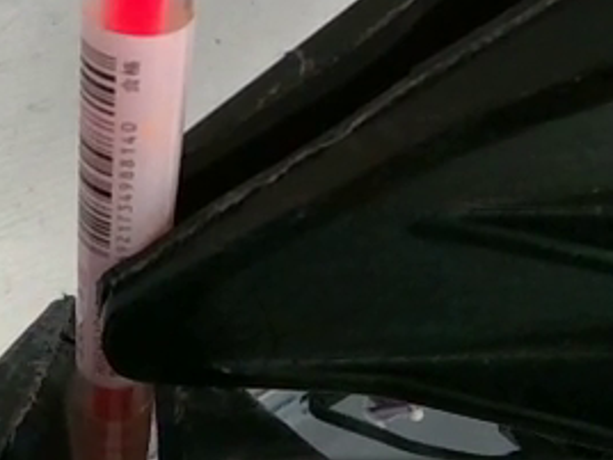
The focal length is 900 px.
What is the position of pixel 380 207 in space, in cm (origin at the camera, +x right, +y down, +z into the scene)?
(0.6, -0.2, 8.3)

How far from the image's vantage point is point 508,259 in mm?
90

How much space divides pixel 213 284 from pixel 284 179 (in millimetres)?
12

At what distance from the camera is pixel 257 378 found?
0.320 feet

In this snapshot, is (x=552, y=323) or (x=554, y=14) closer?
(x=554, y=14)

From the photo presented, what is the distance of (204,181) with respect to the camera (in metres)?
0.096

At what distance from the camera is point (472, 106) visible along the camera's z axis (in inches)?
3.08

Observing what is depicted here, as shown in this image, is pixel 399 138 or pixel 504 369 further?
pixel 504 369

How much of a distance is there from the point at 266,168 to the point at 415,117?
20mm

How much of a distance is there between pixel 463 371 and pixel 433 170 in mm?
30

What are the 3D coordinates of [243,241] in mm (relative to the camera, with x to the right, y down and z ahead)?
(-6, 1, 84)

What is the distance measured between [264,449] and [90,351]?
0.026 meters

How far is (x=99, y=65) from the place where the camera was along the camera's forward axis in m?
0.077

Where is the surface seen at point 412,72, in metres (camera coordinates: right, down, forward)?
(0.009, -0.014, 0.085)

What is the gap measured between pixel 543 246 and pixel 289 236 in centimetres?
2.3

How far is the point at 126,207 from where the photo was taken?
8.5 centimetres

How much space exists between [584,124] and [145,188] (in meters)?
0.038

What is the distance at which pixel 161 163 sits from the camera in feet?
0.275

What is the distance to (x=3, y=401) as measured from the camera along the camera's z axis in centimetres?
9.5

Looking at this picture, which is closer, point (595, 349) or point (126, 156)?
point (126, 156)

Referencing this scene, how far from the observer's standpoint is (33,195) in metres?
0.272
